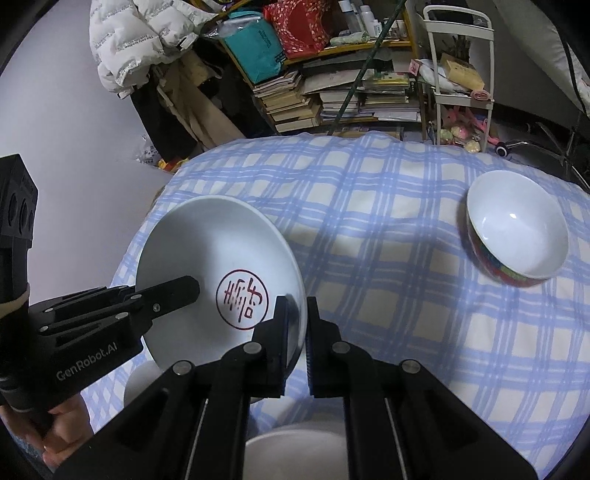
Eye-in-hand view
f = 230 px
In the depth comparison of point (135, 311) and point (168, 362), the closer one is point (135, 311).
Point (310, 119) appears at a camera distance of 86.7 cm.
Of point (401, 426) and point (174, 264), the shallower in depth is point (401, 426).
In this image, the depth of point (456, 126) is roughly 59.1 cm.
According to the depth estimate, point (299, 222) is 24.7 cm from the camera.
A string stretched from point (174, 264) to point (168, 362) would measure 6.6 cm.
